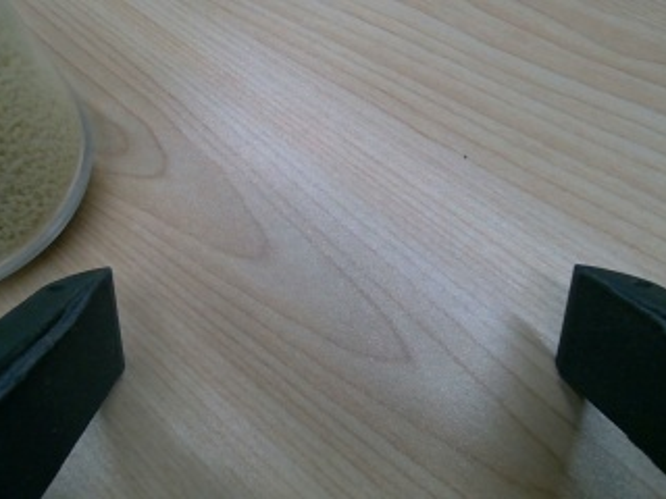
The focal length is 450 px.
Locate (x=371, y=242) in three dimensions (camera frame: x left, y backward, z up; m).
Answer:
(-0.010, -0.125, 0.002)

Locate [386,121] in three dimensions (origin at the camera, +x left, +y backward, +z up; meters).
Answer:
(-0.016, -0.145, 0.041)

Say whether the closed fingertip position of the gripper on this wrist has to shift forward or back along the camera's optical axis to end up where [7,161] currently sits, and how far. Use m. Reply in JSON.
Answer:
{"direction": "back", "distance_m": 0.029}

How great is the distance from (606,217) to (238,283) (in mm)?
105

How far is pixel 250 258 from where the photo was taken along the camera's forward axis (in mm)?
120

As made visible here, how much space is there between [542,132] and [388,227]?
6.3 centimetres

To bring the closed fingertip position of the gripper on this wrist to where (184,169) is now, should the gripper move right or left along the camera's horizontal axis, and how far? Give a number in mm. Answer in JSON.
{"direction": "left", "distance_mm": 43}

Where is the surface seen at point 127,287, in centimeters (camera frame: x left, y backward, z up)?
(5.3, -11.3, -1.0)

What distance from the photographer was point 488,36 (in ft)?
0.549

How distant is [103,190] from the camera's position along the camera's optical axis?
0.125m

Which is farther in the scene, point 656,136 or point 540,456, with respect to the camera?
point 656,136

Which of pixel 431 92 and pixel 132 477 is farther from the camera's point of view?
pixel 431 92

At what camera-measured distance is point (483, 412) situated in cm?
10.7

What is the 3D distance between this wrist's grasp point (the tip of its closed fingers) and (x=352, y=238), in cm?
1.8

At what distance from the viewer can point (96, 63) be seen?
148 millimetres

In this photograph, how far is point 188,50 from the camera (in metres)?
0.154

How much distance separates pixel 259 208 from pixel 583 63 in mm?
126

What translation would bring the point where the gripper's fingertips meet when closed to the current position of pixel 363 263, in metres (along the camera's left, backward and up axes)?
(-0.009, -0.009, 0.005)

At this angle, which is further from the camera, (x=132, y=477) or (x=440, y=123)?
(x=440, y=123)

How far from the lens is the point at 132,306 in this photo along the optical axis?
11.1 centimetres

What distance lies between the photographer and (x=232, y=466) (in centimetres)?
9.6

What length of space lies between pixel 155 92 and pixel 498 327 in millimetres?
126

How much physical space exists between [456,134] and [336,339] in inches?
3.04

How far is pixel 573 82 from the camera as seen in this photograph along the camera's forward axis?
16.0 centimetres

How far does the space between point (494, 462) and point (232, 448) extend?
58mm
